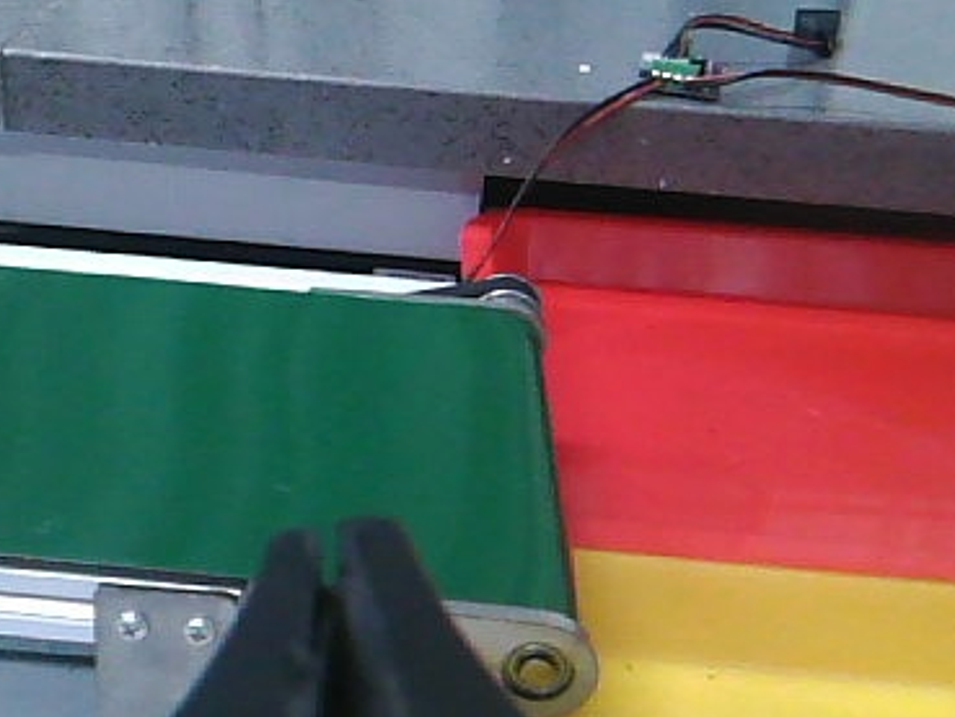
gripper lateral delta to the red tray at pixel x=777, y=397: 176 mm to the right
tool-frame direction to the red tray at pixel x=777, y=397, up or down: down
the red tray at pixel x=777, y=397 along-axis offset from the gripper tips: 367 mm
